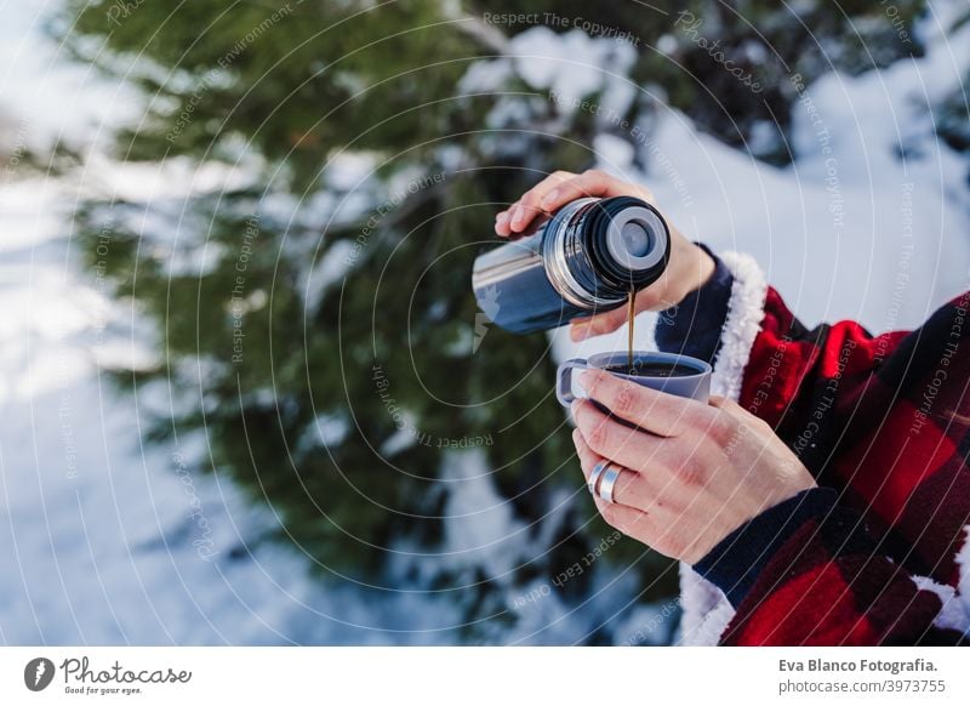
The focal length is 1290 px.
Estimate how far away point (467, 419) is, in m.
1.25
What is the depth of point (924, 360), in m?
1.01
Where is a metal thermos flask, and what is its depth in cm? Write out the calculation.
Pixel: (574, 265)
Edge pixels: (479, 303), (666, 226)
Size in pixels = √((666 - 479)² + (303 - 226)²) = 202 px
Actual size ≈ 13.7 cm
Depth = focal length × actual size / size in pixels = 1290 × 13.7 / 202 = 87.5 cm
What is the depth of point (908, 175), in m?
1.19
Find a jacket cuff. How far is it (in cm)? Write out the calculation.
Pixel: (760, 542)
Edge pixels: (711, 581), (829, 488)
Size in pixels = √((829 - 711)² + (581 - 488)²) = 150 px
Actual size ≈ 11.0 cm
Depth = focal length × actual size / size in pixels = 1290 × 11.0 / 150 = 94.6 cm
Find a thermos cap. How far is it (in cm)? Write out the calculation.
Pixel: (635, 238)
Edge pixels: (629, 206), (643, 269)
Size in pixels = √((643 - 629)² + (269 - 206)²) = 65 px
Actual size ≈ 4.1 cm
Depth = focal length × actual size / size in pixels = 1290 × 4.1 / 65 = 81.4 cm
